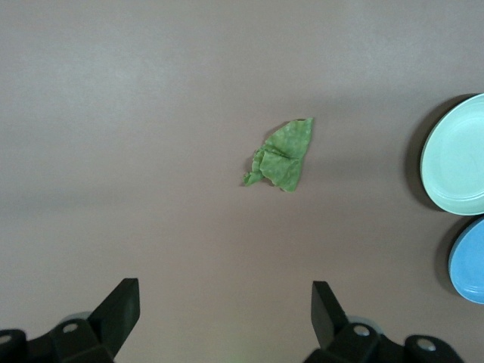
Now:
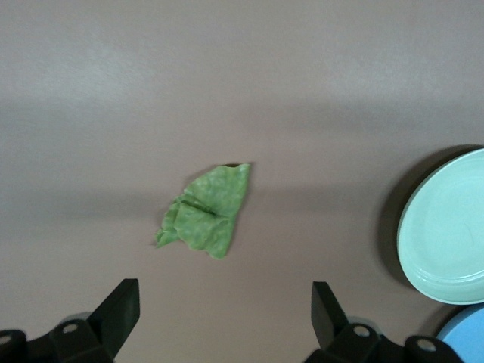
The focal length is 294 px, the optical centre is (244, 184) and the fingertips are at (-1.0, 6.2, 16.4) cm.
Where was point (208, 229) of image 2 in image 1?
[286, 168]
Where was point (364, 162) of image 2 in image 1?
[393, 111]
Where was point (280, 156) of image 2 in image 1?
[334, 111]
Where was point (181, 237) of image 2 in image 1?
[266, 175]
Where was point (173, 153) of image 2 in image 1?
[257, 115]
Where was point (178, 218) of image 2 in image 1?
[263, 162]
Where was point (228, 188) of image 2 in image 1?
[298, 137]
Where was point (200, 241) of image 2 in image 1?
[279, 177]
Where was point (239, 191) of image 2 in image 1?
[306, 138]
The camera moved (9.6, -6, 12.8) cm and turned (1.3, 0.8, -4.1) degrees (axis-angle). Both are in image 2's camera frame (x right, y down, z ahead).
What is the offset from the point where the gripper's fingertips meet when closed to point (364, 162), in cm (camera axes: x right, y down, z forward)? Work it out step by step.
In image 1: (393, 111)
Lens distortion: small
With the camera's turn undone = (393, 111) rotated by (-1.3, -0.8, 4.1) degrees = (392, 129)
Shift in y = 129 − 162 = -33 px
Pixels from centre = 129 − 184 = -55 px
Depth = (focal length × move down − pixels from centre × move ahead) ÷ shift = (294 × (-6) − (-55) × 12.8) ÷ (-33) = (-1764 − (-704)) ÷ (-33) = -1060 ÷ (-33) = 32.1 cm
Right of the camera = (x − centre x) × depth ÷ focal length = (364 − 244) × 32.1 ÷ 294 = 13.1 cm
Down from the camera = (y − centre y) × depth ÷ focal length = (162 − 184) × 32.1 ÷ 294 = -2.4 cm
Offset = (right, down, depth) − fingertips = (13.1, -2.4, 32.1) − (-1.0, 6.2, 16.4) = (14.1, -8.6, 15.7) cm
Is that point where the fingertips would close? no
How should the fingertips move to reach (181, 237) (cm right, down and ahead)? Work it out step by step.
In image 1: (266, 175)
Lens distortion: small
With the camera's turn undone = (266, 175) rotated by (-1.3, -0.8, 4.1) degrees = (262, 183)
Shift in x = 262 − 181 = 81 px
Pixels from centre = 262 − 244 = 18 px
Depth = (focal length × move right − pixels from centre × move ahead) ÷ shift = (294 × 9.6 − 18 × 12.8) ÷ 81 = (2822.4 − 230.4) ÷ 81 = 2592 ÷ 81 = 32.0 cm
Right of the camera = (x − centre x) × depth ÷ focal length = (181 − 244) × 32.0 ÷ 294 = -6.9 cm
Down from the camera = (y − centre y) × depth ÷ focal length = (237 − 184) × 32.0 ÷ 294 = 5.8 cm
Offset = (right, down, depth) − fingertips = (-6.9, 5.8, 32.0) − (-1.0, 6.2, 16.4) = (-5.9, -0.4, 15.6) cm
Is that point where the fingertips would close? no
